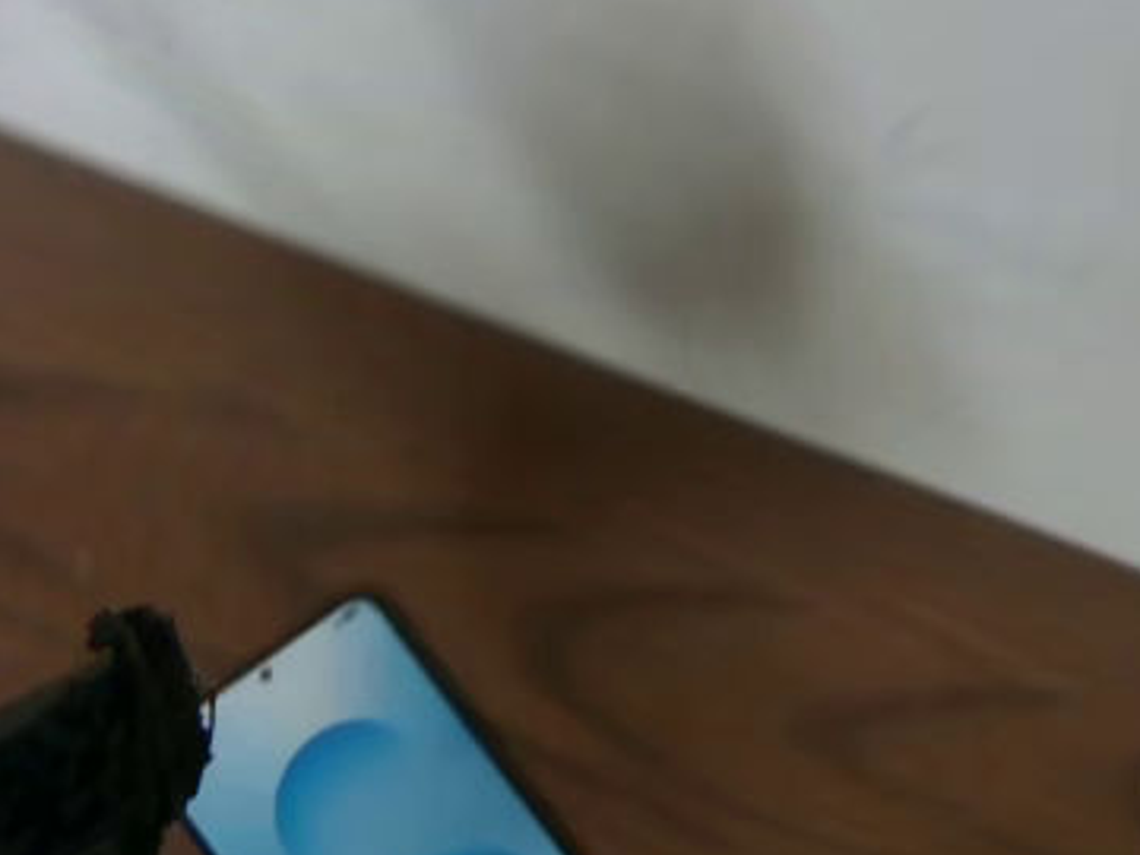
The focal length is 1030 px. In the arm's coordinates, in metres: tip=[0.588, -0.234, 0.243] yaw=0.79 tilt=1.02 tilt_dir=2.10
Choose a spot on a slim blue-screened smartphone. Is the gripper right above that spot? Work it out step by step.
Slim blue-screened smartphone: at (365, 821)
Going straight down, the gripper lands at: (349, 850)
Error right in the image ~ 0.004 m
Error up in the image ~ 0.008 m
Image right, in the arm's axes = (cos(yaw), sin(yaw)) = (cos(0.79), sin(0.79)) = (0.704, 0.710)
Image up, in the arm's axes = (-sin(yaw), cos(yaw)) = (-0.710, 0.704)
Move = error right * image right + error up * image up = 0.004 * (0.704, 0.710) + 0.008 * (-0.710, 0.704) = (-0.003, 0.008) m
Goal = tip + move = (0.588, -0.234) + (-0.003, 0.008) = (0.585, -0.226) m
Length of the move = sqrt((-0.003)**2 + 0.008**2) = 0.009 m
Lined up (within 0.02 m)? 0.009 < 0.02, so yes
